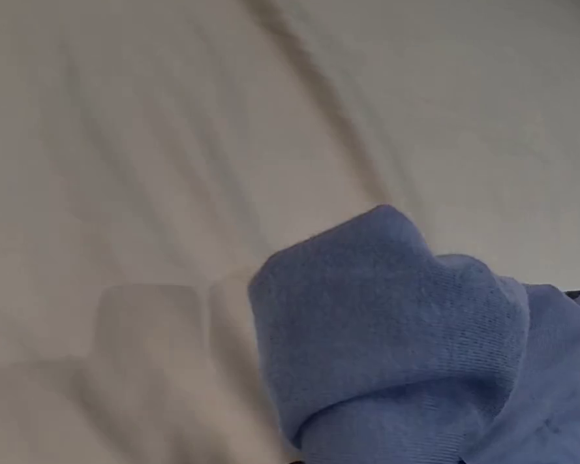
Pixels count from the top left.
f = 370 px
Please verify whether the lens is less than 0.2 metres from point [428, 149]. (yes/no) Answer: No
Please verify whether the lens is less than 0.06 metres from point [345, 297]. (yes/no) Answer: No
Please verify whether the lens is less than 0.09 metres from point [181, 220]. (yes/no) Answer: No
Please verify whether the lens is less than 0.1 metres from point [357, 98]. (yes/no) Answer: No
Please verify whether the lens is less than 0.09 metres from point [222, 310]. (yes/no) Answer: No
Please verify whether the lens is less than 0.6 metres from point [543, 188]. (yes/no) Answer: Yes
